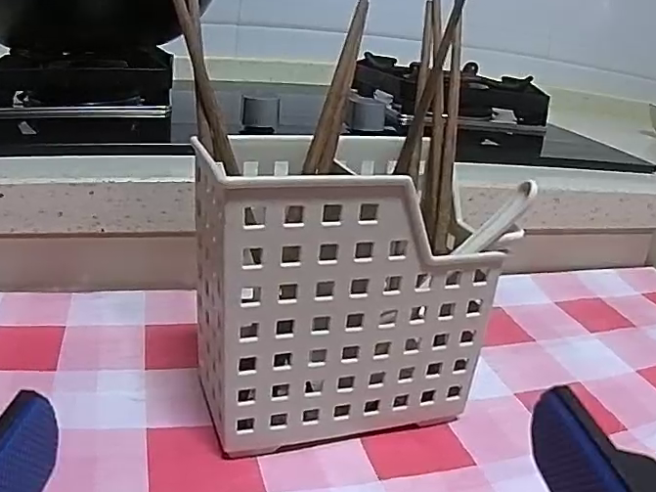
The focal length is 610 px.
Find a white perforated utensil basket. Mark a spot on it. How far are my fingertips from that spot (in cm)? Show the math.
Where the fingertips would meet: at (293, 389), depth ~ 13.1 cm
White perforated utensil basket: at (337, 327), depth ~ 27.9 cm
Forward = object depth - fingertip depth = 27.9 - 13.1 = 14.8 cm
Right of the fingertips ~ 2.0 cm
Down from the fingertips ~ 1.0 cm
Total distance = sqrt(forward**2 + right**2 + down**2) = sqrt(14.8**2 + 2.0**2 + 1.0**2) = 15.0 cm
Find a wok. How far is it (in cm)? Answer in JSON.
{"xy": [88, 4], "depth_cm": 53.6}
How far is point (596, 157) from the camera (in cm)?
60.3
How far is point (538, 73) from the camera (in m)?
1.113
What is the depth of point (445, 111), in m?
0.342
